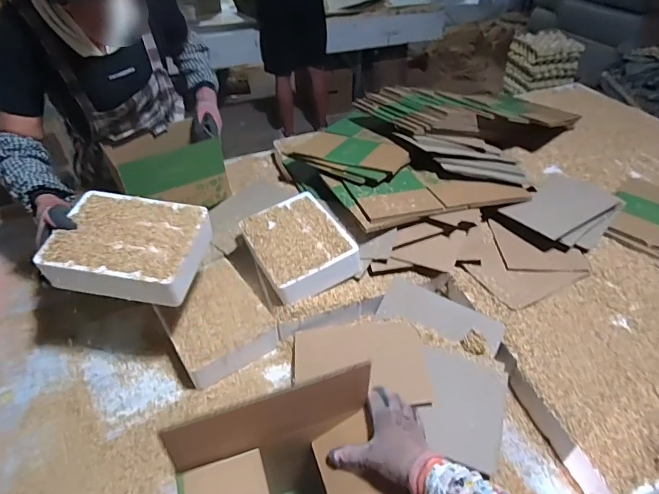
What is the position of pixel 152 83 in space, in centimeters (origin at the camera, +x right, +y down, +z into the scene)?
(-41.8, -38.7, 101.0)

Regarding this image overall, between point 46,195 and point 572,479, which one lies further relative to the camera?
point 46,195

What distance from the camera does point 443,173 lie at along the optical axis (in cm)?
104.3

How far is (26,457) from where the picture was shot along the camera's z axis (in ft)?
2.305

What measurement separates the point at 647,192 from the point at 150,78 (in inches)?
51.00

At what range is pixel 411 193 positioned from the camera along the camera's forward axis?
991 mm

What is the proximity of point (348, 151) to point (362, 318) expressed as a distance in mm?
459

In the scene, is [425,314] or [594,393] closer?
[594,393]

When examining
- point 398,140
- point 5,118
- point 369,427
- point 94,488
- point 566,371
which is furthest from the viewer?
point 398,140

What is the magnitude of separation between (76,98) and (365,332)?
804mm

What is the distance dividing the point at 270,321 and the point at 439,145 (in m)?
0.614

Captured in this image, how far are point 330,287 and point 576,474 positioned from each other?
514 mm

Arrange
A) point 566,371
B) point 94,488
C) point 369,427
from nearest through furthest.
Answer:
point 369,427, point 94,488, point 566,371

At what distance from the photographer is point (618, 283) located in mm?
898

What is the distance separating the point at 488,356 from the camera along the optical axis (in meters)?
0.796

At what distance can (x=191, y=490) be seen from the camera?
0.474 m

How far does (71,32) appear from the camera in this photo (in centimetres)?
88.0

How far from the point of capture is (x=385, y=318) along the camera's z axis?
2.855ft

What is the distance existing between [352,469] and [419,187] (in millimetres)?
675

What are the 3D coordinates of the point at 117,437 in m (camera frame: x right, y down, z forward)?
(-0.361, 0.325, 0.728)

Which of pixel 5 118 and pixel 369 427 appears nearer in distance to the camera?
pixel 369 427

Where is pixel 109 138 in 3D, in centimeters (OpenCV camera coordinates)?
(-53.5, -26.4, 104.3)

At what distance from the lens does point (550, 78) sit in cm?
242.1
